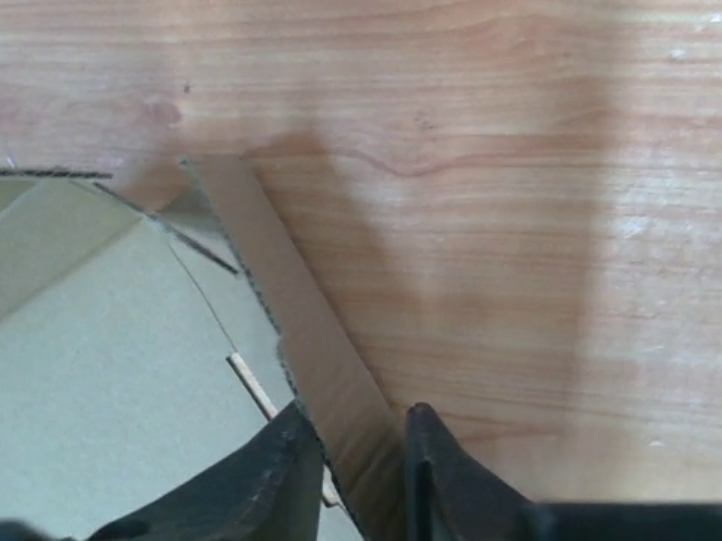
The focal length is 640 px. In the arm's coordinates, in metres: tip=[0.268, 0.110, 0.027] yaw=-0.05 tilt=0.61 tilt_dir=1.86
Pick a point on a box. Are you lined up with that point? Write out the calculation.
Box: pixel (36, 342)
Spot straight below the gripper: (362, 409)
Gap right in the image ≈ -0.099 m
Gap up in the image ≈ 0.006 m
Image right, in the arm's axes = (cos(yaw), sin(yaw)) = (cos(-0.05), sin(-0.05)) = (0.999, -0.050)
Image up, in the arm's axes = (-sin(yaw), cos(yaw)) = (0.050, 0.999)
Move = gap right × image right + gap up × image up = -0.099 × (0.999, -0.050) + 0.006 × (0.050, 0.999) = (-0.099, 0.011) m
Goal = tip + move = (0.268, 0.110) + (-0.099, 0.011) = (0.169, 0.121) m
Distance to move = √((-0.099)² + 0.011²) = 0.100 m
Lined up (within 0.02 m)? 0.100 ≥ 0.02, so no
